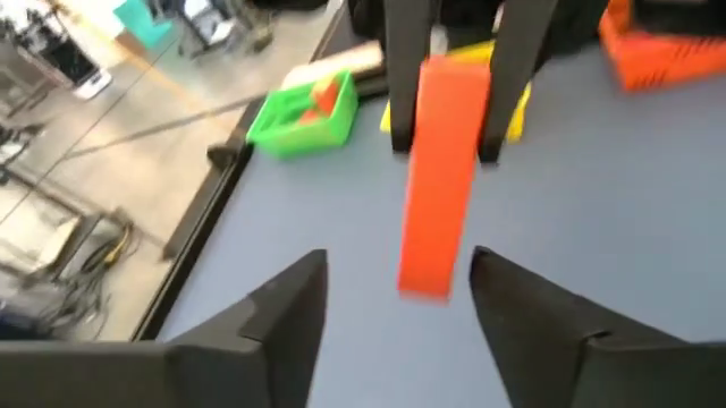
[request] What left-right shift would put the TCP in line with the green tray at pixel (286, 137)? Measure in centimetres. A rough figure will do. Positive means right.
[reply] -12
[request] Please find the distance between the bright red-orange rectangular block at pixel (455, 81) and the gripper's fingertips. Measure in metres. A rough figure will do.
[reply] 0.06
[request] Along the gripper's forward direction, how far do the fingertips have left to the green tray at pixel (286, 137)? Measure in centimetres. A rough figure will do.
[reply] 42
